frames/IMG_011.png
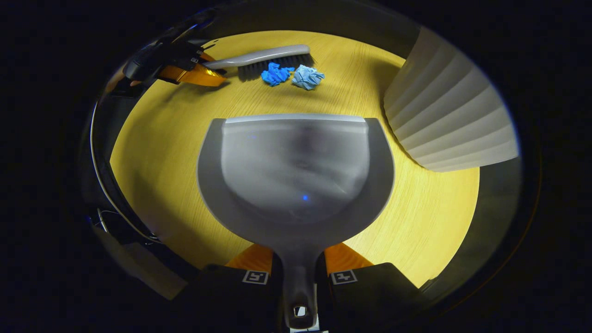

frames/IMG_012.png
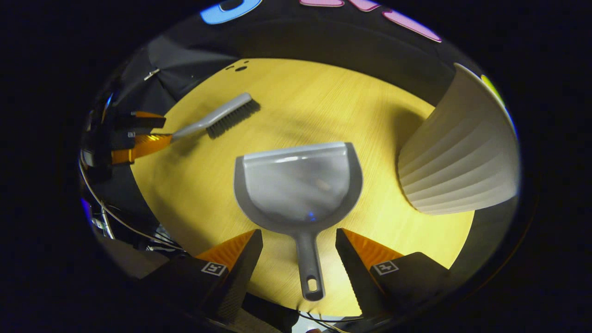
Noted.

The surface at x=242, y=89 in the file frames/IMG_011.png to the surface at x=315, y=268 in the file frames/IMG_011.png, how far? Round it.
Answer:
0.28 m.
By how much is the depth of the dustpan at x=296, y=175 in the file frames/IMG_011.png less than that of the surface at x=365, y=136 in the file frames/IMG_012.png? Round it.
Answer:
0.11 m.
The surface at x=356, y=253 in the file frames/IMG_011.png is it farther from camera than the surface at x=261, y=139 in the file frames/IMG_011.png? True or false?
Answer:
False.
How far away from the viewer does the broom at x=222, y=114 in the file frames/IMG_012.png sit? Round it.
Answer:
0.26 m.
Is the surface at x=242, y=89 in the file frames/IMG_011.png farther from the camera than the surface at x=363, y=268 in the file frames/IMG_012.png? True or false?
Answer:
True.
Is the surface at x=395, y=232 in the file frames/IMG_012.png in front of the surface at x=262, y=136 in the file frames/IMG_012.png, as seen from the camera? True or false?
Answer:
True.
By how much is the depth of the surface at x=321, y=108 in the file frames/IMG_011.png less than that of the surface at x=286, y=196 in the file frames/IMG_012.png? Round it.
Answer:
0.04 m.
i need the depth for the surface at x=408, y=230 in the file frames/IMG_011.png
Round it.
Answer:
0.15 m.
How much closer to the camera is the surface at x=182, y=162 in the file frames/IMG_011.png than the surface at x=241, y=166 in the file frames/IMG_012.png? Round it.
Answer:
0.06 m.
